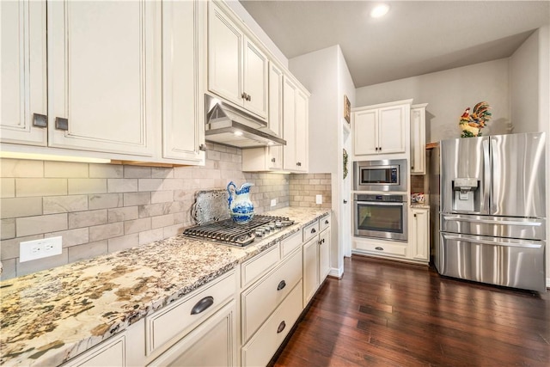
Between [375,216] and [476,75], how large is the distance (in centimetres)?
280

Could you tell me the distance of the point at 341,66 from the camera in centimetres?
305

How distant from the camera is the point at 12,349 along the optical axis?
477 mm

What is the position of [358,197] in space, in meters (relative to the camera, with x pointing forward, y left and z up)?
(3.64, -1.42, -0.23)

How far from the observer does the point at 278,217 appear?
2010mm

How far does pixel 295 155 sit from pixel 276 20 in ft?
4.97

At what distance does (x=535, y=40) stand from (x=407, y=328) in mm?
3808

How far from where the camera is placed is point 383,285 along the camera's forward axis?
2654 mm

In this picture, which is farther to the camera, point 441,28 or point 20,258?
point 441,28

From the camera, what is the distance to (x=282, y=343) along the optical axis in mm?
1655

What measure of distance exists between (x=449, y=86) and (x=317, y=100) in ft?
8.26

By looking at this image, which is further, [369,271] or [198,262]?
[369,271]

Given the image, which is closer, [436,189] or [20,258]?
[20,258]

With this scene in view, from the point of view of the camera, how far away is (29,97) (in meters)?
0.68

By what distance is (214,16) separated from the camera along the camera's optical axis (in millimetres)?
1422

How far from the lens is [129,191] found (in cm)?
121

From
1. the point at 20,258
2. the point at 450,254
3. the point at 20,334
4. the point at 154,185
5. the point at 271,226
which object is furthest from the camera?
the point at 450,254

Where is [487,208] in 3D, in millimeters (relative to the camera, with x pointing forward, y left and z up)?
(2668, -2643, -310)

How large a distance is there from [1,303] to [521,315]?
3.62 metres

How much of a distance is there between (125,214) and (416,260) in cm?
381

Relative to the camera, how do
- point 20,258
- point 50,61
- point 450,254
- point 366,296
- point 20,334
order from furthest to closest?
point 450,254
point 366,296
point 20,258
point 50,61
point 20,334

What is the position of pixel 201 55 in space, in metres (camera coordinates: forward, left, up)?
(1.29, 0.44, 0.77)

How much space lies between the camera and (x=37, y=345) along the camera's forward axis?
495 millimetres
